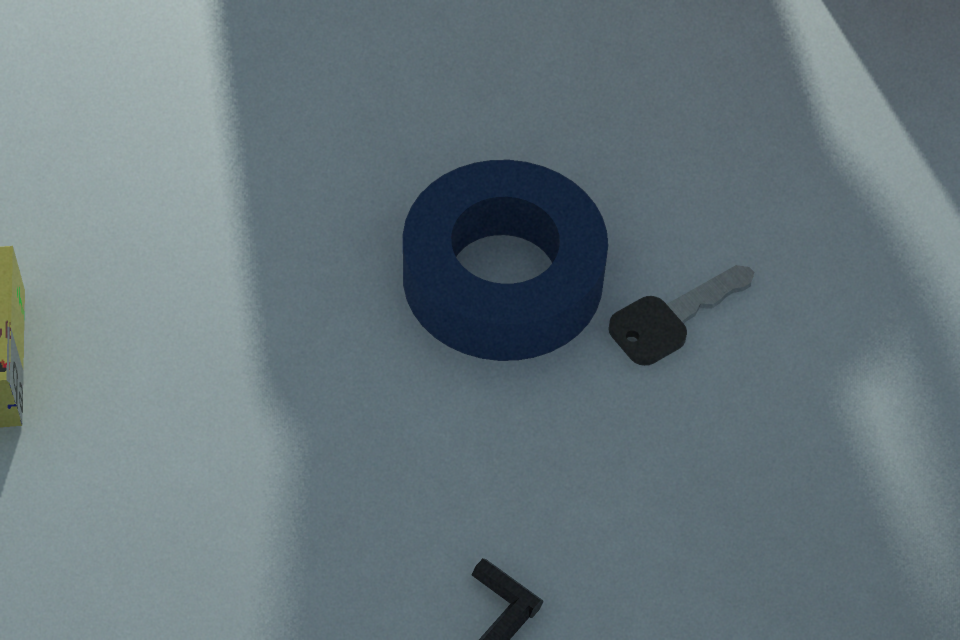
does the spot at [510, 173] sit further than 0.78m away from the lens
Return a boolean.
False
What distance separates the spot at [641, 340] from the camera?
That's 0.587m.
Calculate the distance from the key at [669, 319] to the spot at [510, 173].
0.065m
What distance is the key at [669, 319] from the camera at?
Looks like 0.592m.
